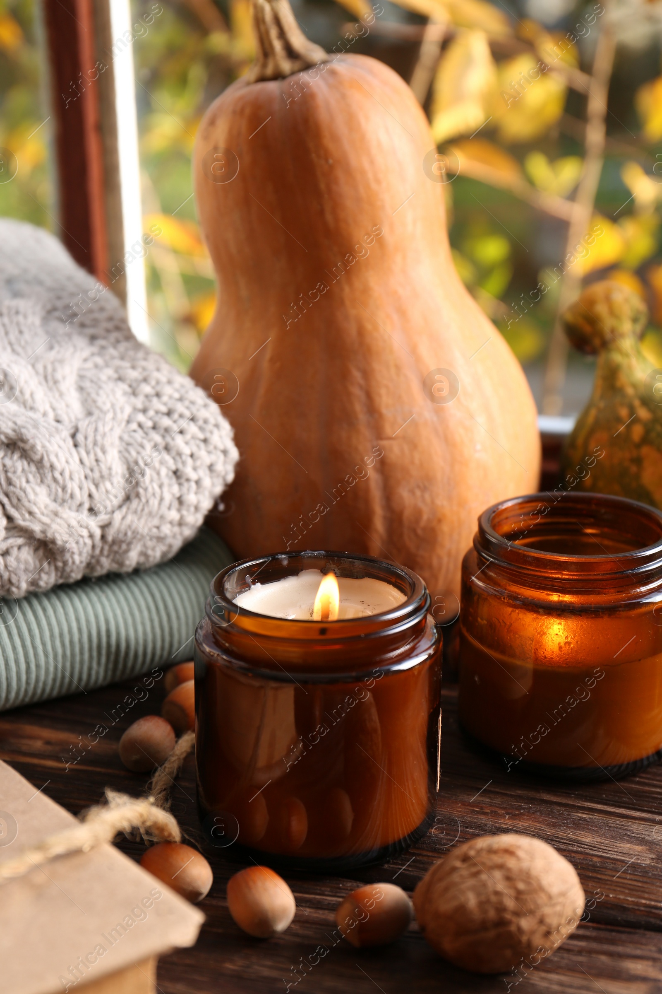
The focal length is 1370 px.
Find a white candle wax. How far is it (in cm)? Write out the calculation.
Position in the image: (306, 592)
Opposite edges: (234, 599), (403, 595)
Size in pixels = sqrt((403 - 234)^2 + (599 - 595)^2) = 169 px
Actual size: about 5.2 cm
Depth = focal length * actual size / size in pixels = 1370 * 5.2 / 169 = 42.2 cm
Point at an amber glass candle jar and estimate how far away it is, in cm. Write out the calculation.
Position in the image: (317, 722)
Opposite edges: (317, 552), (317, 868)
Size in pixels = 868 - 552 = 316 px
Actual size: about 8.9 cm
Depth = focal length * actual size / size in pixels = 1370 * 8.9 / 316 = 38.6 cm
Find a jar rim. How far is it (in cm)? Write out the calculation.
Position in the image: (307, 627)
Opposite edges: (209, 595), (428, 594)
Size in pixels = sqrt((428 - 209)^2 + (595 - 594)^2) = 219 px
Actual size: about 6.4 cm
Depth = focal length * actual size / size in pixels = 1370 * 6.4 / 219 = 40.0 cm
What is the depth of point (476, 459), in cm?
52.1
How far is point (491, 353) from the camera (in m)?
0.540
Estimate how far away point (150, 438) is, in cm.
48.6
